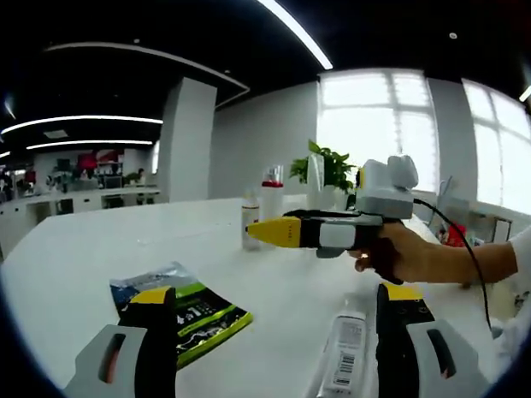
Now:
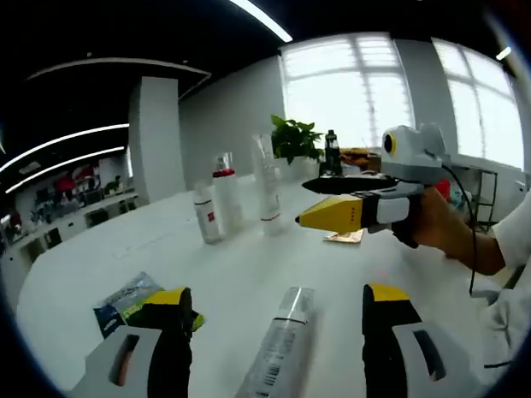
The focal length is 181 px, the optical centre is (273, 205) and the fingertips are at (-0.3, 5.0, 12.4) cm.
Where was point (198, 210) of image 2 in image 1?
[245, 214]
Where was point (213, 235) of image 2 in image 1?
[253, 243]
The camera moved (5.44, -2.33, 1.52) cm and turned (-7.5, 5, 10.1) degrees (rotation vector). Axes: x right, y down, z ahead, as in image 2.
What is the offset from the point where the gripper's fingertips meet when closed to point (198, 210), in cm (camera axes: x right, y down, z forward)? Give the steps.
In image 1: (245, 214)
Lens distortion: too large to triangulate
Depth by eye: about 30.4 cm
Right of the camera: about -13.3 cm
Down from the camera: about 1.1 cm
Offset = (right, down, depth) - fingertips = (-13.3, 1.1, 30.4) - (-0.3, 5.0, 12.4) = (-13.0, -3.9, 18.0) cm
Between the fingers? no
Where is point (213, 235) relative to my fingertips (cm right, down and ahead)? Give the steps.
In image 1: (253, 243)
Lens distortion: too large to triangulate
Depth by eye: about 31.8 cm
Right of the camera: about -11.0 cm
Down from the camera: about 5.7 cm
Offset = (right, down, depth) - fingertips = (-11.0, 5.7, 31.8) - (-0.3, 5.0, 12.4) = (-10.7, 0.7, 19.4) cm
Between the fingers? no
